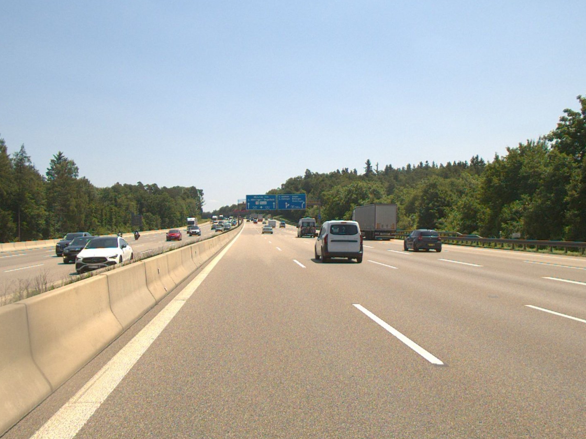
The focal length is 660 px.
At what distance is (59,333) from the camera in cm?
674

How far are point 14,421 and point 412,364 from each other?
440cm

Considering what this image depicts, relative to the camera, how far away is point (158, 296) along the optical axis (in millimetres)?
13317

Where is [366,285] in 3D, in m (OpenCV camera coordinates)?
(1.95, 1.68, 17.66)

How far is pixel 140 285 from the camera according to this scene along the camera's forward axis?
12000 millimetres

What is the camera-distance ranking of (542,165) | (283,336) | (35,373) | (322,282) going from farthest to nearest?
1. (542,165)
2. (322,282)
3. (283,336)
4. (35,373)

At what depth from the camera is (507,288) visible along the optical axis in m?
17.4

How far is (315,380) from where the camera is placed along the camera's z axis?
6695 mm

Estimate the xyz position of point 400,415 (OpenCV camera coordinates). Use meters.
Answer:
(0.87, 1.52, 5.42)

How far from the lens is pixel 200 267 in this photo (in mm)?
24123

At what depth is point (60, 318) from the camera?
6868mm

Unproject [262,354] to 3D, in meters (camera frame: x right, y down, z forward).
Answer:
(-0.37, 1.56, 8.03)

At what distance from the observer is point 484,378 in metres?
6.99

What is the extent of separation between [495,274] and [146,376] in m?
18.0

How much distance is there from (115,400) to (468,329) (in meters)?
6.23

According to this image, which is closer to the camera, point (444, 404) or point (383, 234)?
point (444, 404)

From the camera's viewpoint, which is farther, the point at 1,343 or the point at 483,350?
the point at 483,350

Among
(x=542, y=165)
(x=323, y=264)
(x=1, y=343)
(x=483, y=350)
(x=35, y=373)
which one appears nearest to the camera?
(x=1, y=343)

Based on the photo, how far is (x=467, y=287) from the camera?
57.4 ft

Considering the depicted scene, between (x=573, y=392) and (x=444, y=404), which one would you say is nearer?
(x=444, y=404)

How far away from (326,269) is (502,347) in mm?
16032

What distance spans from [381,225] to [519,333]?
65.7 meters

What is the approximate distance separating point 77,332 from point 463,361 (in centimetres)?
445
